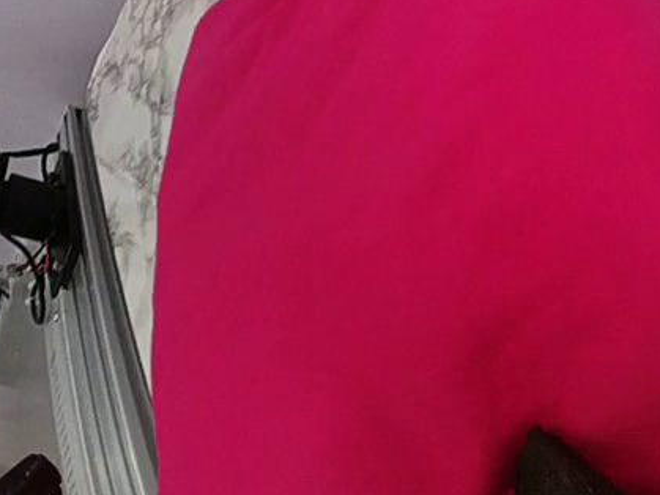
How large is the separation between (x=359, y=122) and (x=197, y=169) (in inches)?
3.59

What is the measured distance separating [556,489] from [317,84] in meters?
0.147

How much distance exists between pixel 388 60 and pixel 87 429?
318 millimetres

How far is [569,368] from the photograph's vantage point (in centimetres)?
10.2

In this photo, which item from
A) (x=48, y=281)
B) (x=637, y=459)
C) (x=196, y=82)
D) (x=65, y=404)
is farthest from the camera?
(x=48, y=281)

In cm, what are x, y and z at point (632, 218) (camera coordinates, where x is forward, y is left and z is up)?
(9.8, -6.1, 0.5)

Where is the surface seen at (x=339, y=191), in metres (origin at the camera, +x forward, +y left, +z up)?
(0.163, -0.003, 0.017)

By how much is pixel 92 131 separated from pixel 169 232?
0.340m

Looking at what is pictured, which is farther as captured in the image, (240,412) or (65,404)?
(65,404)

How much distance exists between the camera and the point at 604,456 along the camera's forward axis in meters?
0.093

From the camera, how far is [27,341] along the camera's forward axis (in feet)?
1.786

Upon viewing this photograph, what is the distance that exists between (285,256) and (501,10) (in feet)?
0.321

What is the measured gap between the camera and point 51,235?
48.8 cm

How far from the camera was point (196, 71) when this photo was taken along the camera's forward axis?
257mm

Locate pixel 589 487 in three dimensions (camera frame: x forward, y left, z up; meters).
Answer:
(0.079, -0.044, -0.040)

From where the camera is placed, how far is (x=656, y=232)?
0.308 ft

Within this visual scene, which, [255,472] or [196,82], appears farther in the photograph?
[196,82]

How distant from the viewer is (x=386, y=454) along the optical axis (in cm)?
12.8

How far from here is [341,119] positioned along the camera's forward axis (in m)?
0.170

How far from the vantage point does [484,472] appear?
4.34 inches

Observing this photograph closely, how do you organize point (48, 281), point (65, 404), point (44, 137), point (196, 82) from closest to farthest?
point (196, 82) → point (65, 404) → point (48, 281) → point (44, 137)

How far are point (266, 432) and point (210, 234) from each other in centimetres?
8.3

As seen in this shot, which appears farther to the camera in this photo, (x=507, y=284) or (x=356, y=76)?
(x=356, y=76)
